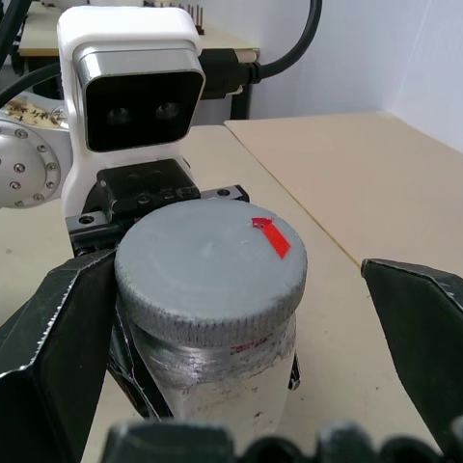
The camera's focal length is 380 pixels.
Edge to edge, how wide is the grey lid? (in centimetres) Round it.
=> 4
